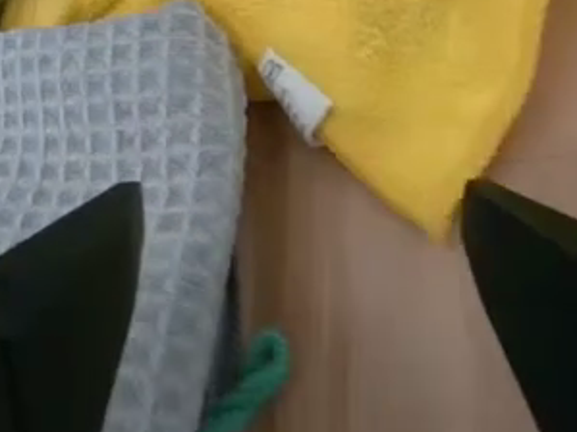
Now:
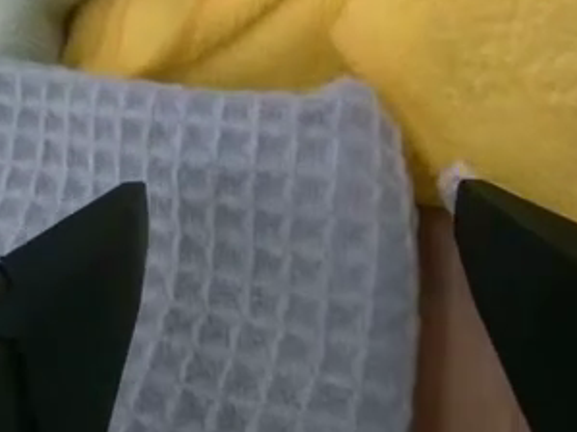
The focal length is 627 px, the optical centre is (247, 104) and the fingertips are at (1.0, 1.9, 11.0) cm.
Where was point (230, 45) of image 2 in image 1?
[116, 4]
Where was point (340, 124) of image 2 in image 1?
[170, 27]
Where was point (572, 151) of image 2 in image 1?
[349, 26]
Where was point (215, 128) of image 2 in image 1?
[82, 48]
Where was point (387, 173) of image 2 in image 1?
[211, 61]
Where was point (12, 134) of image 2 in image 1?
out of view
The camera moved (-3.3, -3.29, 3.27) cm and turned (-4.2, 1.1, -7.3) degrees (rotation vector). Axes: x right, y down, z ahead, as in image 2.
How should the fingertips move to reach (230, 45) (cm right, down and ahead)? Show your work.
Match in image 1: (116, 4)
Lens distortion: small
Corrected for the turn = (116, 4) rotated by (4.2, -1.1, 7.3) degrees = (118, -61)
Shift in x = 118 − 230 = -112 px
Pixels from centre = 118 − 247 = -129 px
Depth = (focal length × move right − pixels from centre × move ahead) ÷ shift = (627 × (-3.3) − (-129) × 3.27) ÷ (-112) = (-2069.1 − (-421.83)) ÷ (-112) = -1647.27 ÷ (-112) = 14.7 cm
Right of the camera = (x − centre x) × depth ÷ focal length = (230 − 247) × 14.7 ÷ 627 = -0.4 cm
Down from the camera = (y − centre y) × depth ÷ focal length = (45 − 104) × 14.7 ÷ 627 = -1.4 cm
Offset = (right, down, depth) − fingertips = (-0.4, -1.4, 14.7) − (1.0, 1.9, 11.0) = (-1.4, -3.3, 3.7) cm
Between the fingers? no
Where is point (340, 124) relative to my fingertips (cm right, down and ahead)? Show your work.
Match in image 1: (170, 27)
Lens distortion: small
Corrected for the turn = (170, 27) rotated by (4.2, -1.1, 7.3) degrees = (170, -30)
Shift in x = 170 − 340 = -170 px
Pixels from centre = 170 − 247 = -77 px
Depth = (focal length × move right − pixels from centre × move ahead) ÷ shift = (627 × (-3.3) − (-77) × 3.27) ÷ (-170) = (-2069.1 − (-251.79)) ÷ (-170) = -1817.31 ÷ (-170) = 10.7 cm
Right of the camera = (x − centre x) × depth ÷ focal length = (340 − 247) × 10.7 ÷ 627 = 1.6 cm
Down from the camera = (y − centre y) × depth ÷ focal length = (124 − 104) × 10.7 ÷ 627 = 0.3 cm
Offset = (right, down, depth) − fingertips = (1.6, 0.3, 10.7) − (1.0, 1.9, 11.0) = (0.6, -1.6, -0.3) cm
Between the fingers? maybe
